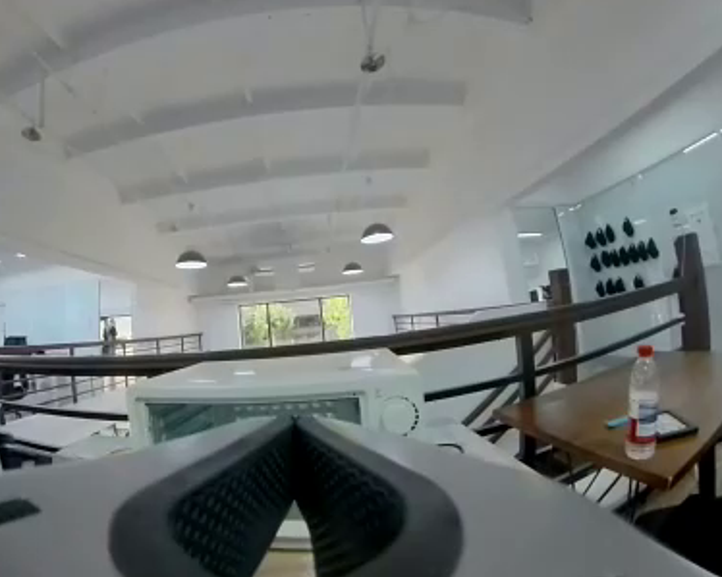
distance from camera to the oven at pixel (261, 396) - 36 cm.
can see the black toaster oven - No.
